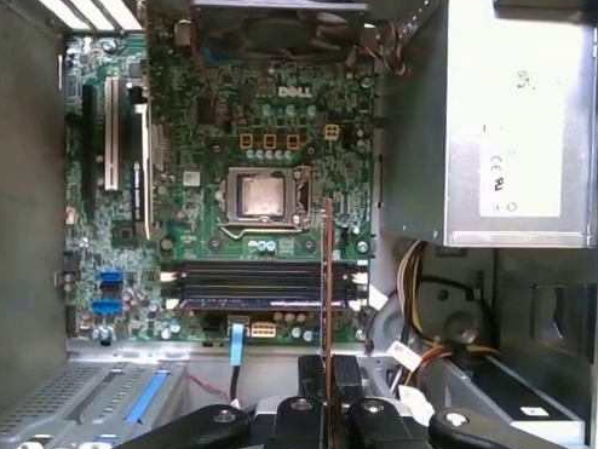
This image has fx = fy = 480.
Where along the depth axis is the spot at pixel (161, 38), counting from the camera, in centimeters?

Around 33.6cm.

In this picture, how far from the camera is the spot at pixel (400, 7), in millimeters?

Around 297mm.

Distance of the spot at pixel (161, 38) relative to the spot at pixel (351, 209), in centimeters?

Around 19.1cm.

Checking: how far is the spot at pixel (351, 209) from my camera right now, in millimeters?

Around 387mm.

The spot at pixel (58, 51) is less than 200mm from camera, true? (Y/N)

N.

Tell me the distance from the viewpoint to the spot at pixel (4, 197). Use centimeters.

Around 29.6cm.

